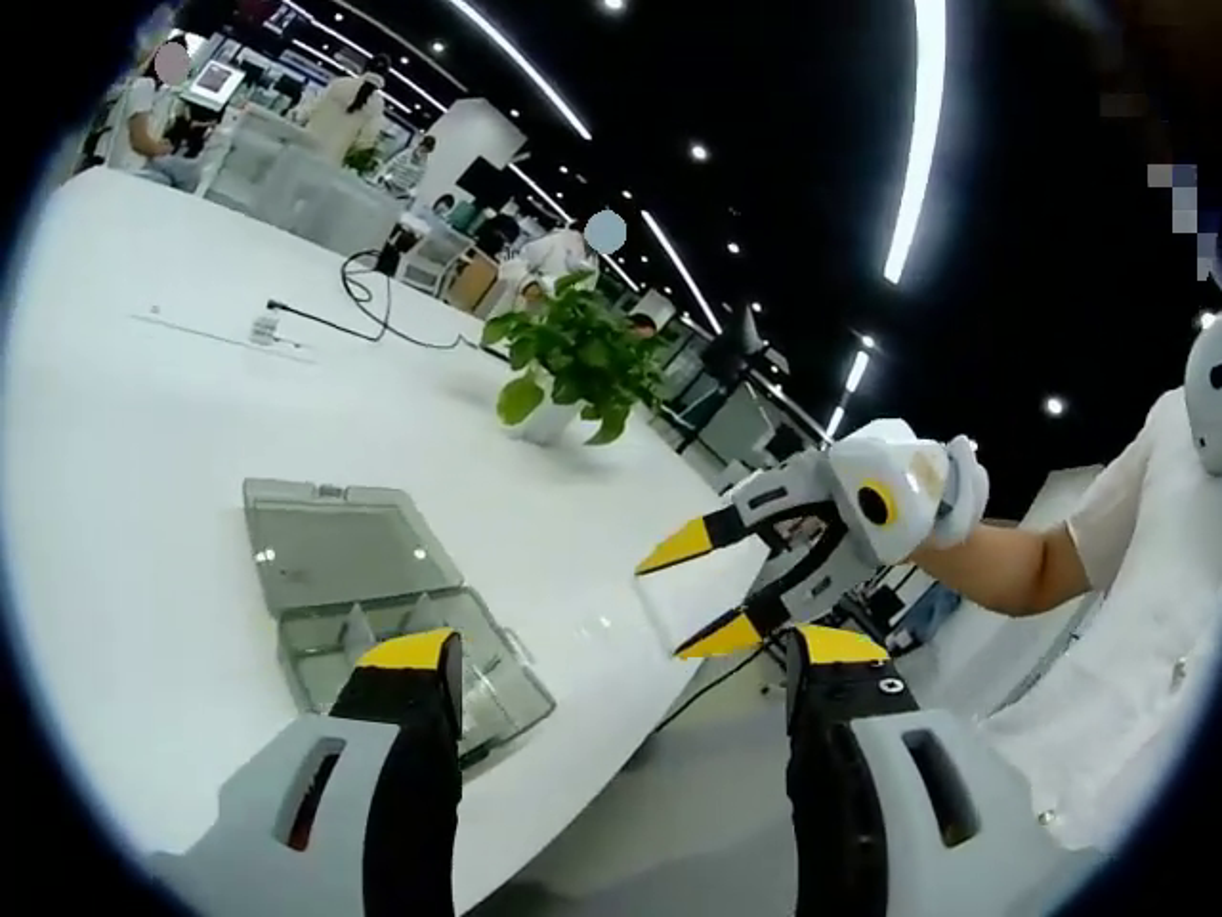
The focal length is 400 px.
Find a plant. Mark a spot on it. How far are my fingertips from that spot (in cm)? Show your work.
Where the fingertips would meet: at (631, 644), depth: about 11.6 cm
Plant: at (600, 367), depth: about 67.8 cm
Forward = object depth - fingertip depth = 67.8 - 11.6 = 56.2 cm
Right of the fingertips: about -3.7 cm
Down from the fingertips: about -21.1 cm
Distance = sqrt(forward^2 + right^2 + down^2) = sqrt(56.2^2 + (-3.7)^2 + (-21.1)^2) = 60.1 cm
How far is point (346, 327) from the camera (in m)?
0.55
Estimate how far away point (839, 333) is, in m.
4.27
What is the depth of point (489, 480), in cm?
53.8
